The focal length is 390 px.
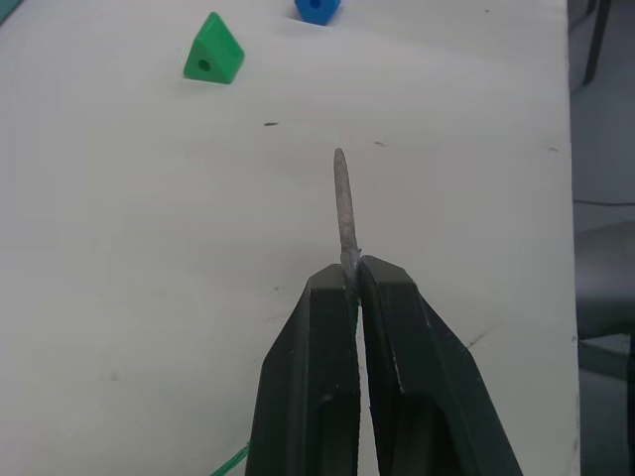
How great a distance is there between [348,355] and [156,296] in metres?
0.133

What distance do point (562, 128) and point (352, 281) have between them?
0.202 m

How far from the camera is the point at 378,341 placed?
0.069 meters

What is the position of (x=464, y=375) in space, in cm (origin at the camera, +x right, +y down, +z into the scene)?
(2.4, 2.3, 6.4)

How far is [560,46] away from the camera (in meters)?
0.271

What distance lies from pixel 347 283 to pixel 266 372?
3.1 cm

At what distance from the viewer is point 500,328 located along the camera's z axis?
0.160 metres

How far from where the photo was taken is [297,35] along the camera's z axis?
0.888 feet

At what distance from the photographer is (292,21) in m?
0.279

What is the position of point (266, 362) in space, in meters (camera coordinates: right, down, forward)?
(-0.009, 0.022, 0.069)

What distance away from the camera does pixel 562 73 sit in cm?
25.4

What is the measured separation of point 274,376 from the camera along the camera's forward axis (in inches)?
2.56

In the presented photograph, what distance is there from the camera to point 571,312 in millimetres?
164

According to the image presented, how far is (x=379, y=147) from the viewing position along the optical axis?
8.37 inches

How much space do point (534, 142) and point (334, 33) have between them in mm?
152

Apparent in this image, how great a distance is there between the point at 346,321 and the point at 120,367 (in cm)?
12.7

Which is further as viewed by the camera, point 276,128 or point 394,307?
point 276,128

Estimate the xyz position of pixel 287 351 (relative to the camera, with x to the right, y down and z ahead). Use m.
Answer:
(-0.005, 0.020, 0.068)

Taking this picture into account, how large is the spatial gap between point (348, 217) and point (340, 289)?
0.045 meters
